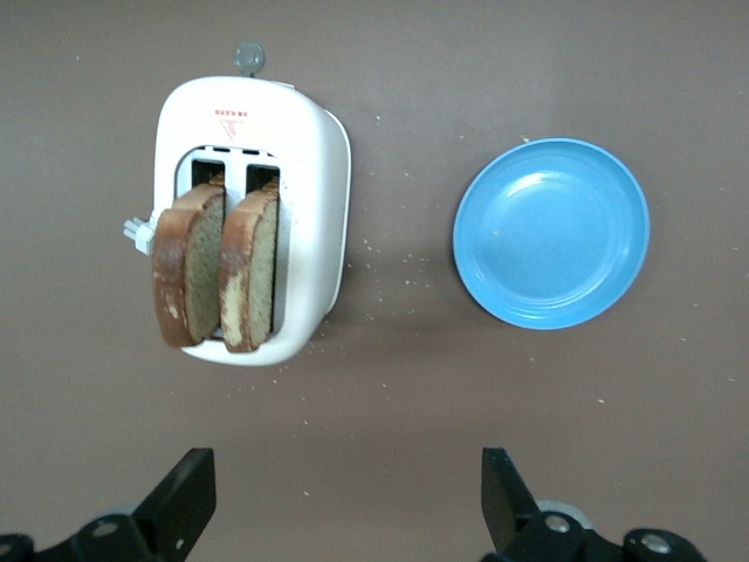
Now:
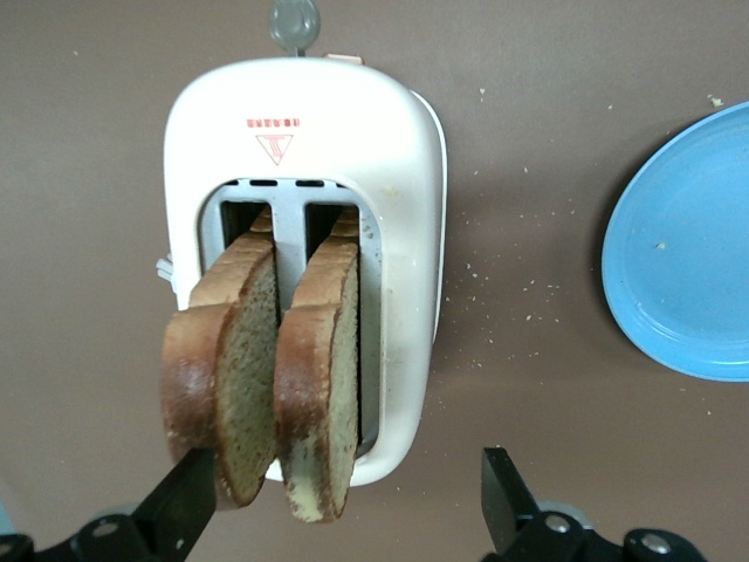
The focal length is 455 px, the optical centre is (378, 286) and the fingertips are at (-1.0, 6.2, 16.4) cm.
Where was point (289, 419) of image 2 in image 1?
[227, 265]
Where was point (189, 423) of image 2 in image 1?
[167, 270]
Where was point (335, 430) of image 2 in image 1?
[254, 289]
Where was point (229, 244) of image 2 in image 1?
[195, 186]
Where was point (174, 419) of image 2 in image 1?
[159, 266]
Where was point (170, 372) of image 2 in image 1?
[159, 239]
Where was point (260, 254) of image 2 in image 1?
[215, 192]
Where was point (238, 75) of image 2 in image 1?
[211, 83]
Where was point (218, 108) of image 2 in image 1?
[197, 101]
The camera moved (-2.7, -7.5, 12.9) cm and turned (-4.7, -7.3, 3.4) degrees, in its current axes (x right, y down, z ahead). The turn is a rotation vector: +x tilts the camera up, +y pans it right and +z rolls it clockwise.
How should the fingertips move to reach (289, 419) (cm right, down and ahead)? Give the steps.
Same point in image 1: (227, 265)
Lens distortion: small
Corrected for the turn = (227, 265) rotated by (4.7, 7.3, -3.4) degrees = (286, 236)
Disparity in y = 236 - 419 = -183 px
Pixels from centre = 236 - 286 = -50 px
Depth = (focal length * move down - pixels from centre * move ahead) / disparity = (455 * (-7.5) - (-50) * 12.9) / (-183) = (-3412.5 - (-645)) / (-183) = -2767.5 / (-183) = 15.1 cm
Right of the camera = (x - centre x) * depth / focal length = (289 - 378) * 15.1 / 455 = -3.0 cm
Down from the camera = (y - centre y) * depth / focal length = (419 - 286) * 15.1 / 455 = 4.4 cm
From the fingertips = (right, down, depth) - fingertips = (-3.0, 4.4, 15.1) - (-1.0, 6.2, 16.4) = (-2.0, -1.8, -1.3) cm
Between the fingers? no
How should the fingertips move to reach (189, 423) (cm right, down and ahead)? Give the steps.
Same point in image 1: (167, 270)
Lens distortion: small
Corrected for the turn = (167, 270) rotated by (4.7, 7.3, -3.4) degrees = (231, 244)
Disparity in y = 244 - 423 = -179 px
Pixels from centre = 244 - 286 = -42 px
Depth = (focal length * move down - pixels from centre * move ahead) / disparity = (455 * (-7.5) - (-42) * 12.9) / (-179) = (-3412.5 - (-541.8)) / (-179) = -2870.7 / (-179) = 16.0 cm
Right of the camera = (x - centre x) * depth / focal length = (189 - 378) * 16.0 / 455 = -6.6 cm
Down from the camera = (y - centre y) * depth / focal length = (423 - 286) * 16.0 / 455 = 4.8 cm
From the fingertips = (right, down, depth) - fingertips = (-6.6, 4.8, 16.0) - (-1.0, 6.2, 16.4) = (-5.6, -1.4, -0.4) cm
Between the fingers? no
